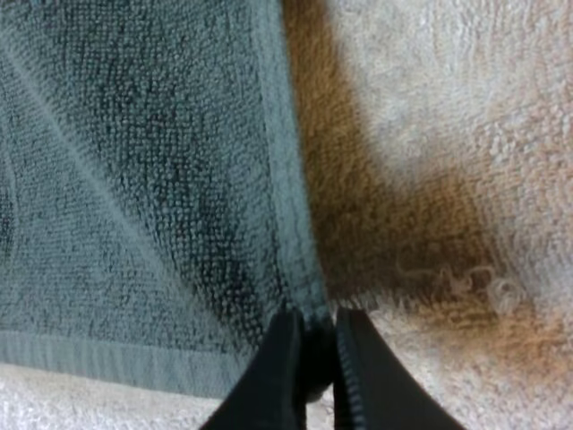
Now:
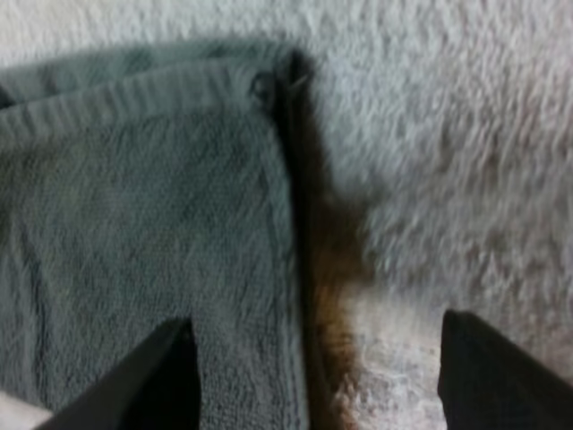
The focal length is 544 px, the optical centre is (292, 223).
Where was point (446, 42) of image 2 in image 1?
out of view
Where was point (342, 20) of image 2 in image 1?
out of view
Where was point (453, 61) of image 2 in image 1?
out of view
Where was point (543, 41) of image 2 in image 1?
out of view
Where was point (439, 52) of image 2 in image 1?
out of view
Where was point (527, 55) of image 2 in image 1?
out of view
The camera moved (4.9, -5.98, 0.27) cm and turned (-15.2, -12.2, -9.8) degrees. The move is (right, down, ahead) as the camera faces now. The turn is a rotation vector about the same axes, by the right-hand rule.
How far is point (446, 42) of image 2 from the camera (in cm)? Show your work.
Match in image 1: out of view, so can't triangulate
Estimated depth ≈ 11.5 cm
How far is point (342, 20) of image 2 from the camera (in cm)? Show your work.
Match in image 1: out of view, so can't triangulate
Estimated depth ≈ 12.8 cm
